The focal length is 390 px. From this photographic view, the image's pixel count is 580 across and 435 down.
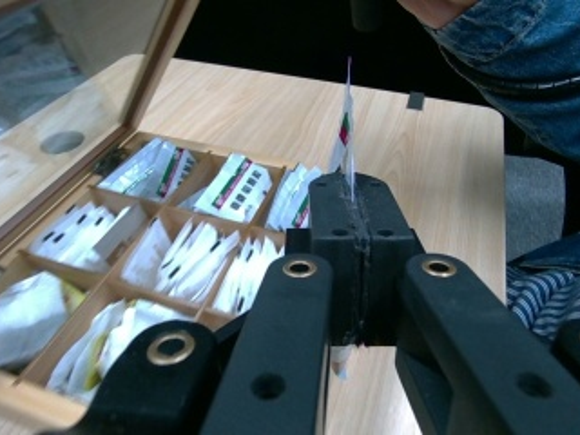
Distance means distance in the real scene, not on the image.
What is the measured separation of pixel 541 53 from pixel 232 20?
641 mm

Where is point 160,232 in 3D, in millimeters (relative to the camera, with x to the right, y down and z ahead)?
(-94, 11, 293)

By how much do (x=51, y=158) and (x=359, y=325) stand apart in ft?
0.84

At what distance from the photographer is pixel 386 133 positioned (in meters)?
0.49

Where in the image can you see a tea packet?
(347, 136)

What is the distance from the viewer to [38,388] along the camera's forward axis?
0.679 ft

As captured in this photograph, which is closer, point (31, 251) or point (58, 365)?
point (58, 365)

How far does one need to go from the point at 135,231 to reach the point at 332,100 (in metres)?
0.35

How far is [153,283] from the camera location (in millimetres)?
260

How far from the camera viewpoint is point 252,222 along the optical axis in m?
0.28

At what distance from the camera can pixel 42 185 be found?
0.28 metres

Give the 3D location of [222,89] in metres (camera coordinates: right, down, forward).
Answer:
(-0.097, -0.185, 0.577)

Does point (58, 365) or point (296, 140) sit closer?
point (58, 365)

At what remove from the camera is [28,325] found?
24.8cm

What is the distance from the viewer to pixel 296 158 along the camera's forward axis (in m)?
0.46

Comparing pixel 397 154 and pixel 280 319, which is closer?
pixel 280 319

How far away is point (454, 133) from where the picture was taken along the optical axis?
0.48 metres

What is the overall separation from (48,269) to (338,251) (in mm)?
255
